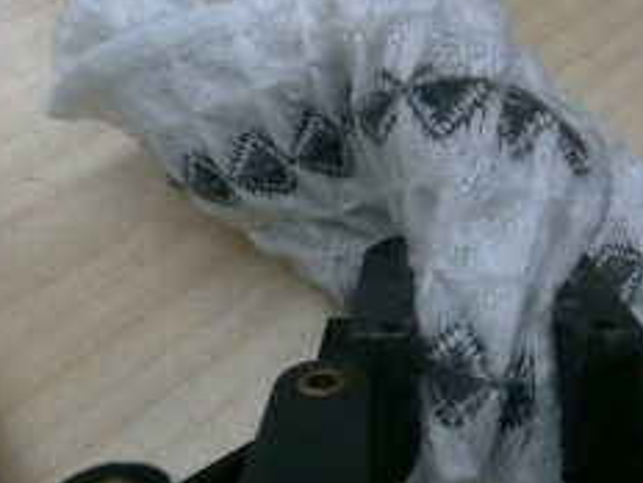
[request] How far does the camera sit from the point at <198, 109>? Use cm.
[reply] 9.6 cm.
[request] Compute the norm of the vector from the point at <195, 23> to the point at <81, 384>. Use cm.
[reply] 6.8 cm.
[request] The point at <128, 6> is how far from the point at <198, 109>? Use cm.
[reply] 1.9 cm.
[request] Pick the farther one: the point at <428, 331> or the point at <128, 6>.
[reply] The point at <128, 6>.
